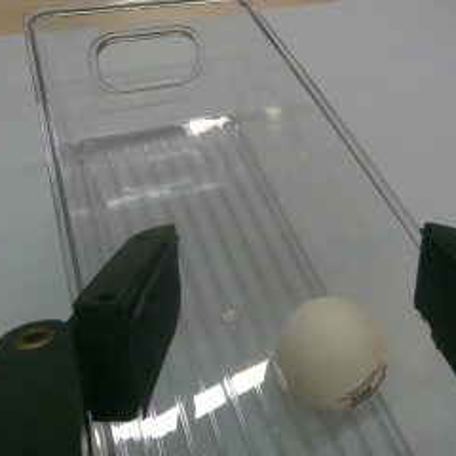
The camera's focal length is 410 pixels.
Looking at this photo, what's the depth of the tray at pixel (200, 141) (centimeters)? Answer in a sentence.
The distance between the lens and the tray at pixel (200, 141) is 24.1 cm.

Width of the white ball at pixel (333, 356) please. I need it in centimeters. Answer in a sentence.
Width-wise, the white ball at pixel (333, 356) comes in at 3.8 cm.

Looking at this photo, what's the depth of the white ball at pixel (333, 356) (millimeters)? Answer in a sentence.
The white ball at pixel (333, 356) sits 137 mm from the camera.

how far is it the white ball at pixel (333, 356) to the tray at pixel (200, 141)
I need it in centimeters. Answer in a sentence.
The distance of the white ball at pixel (333, 356) from the tray at pixel (200, 141) is about 15.1 cm.

